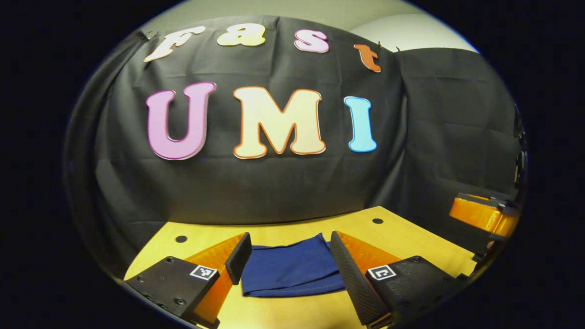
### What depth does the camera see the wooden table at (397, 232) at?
0.468 m

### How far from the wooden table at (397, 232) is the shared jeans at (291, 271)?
0.443 m

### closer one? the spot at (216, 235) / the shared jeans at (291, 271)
The shared jeans at (291, 271)

